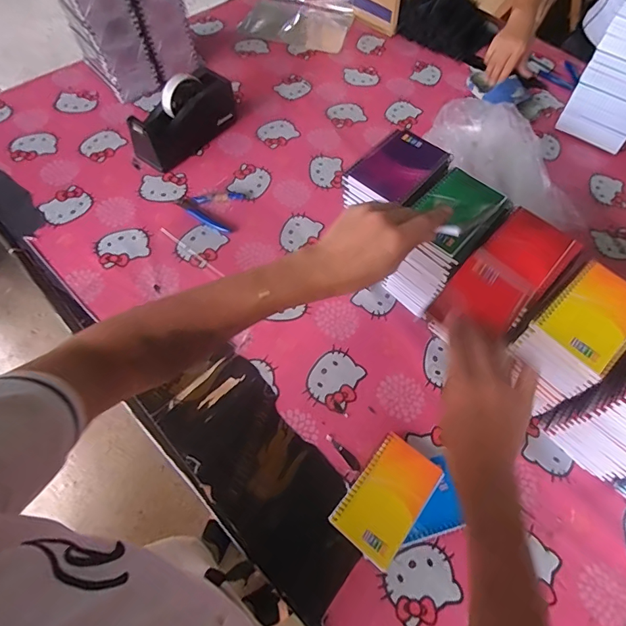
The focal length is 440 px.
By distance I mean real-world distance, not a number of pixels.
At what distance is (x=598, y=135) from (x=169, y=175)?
860mm

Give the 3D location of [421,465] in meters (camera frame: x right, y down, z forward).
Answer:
(0.140, 0.190, 0.564)

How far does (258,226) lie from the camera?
757mm

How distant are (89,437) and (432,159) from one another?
1357 mm

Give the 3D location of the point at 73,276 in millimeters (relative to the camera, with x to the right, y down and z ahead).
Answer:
(-376, -62, 715)

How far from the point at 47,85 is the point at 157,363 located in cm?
90.9

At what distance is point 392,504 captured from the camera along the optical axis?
547 millimetres

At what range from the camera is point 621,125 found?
31.18 inches

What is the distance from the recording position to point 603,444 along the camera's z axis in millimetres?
518

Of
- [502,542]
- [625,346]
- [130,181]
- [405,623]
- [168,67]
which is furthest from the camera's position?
[168,67]

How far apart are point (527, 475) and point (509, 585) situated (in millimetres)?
254

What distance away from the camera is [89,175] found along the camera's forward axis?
2.712 feet

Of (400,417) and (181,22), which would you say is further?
(181,22)

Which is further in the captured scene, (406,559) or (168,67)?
(168,67)

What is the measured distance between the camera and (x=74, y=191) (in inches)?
31.73

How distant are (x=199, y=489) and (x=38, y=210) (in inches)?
21.49

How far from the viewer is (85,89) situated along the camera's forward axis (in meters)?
0.96

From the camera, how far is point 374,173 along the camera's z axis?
1.868ft

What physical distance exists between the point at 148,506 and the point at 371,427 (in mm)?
1077

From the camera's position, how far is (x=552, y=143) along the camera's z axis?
0.86 metres

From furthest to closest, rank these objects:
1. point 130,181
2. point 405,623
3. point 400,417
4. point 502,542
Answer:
1. point 130,181
2. point 400,417
3. point 405,623
4. point 502,542

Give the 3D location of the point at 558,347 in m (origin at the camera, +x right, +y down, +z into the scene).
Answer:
(0.273, 0.037, 0.470)

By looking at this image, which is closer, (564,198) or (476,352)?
(476,352)
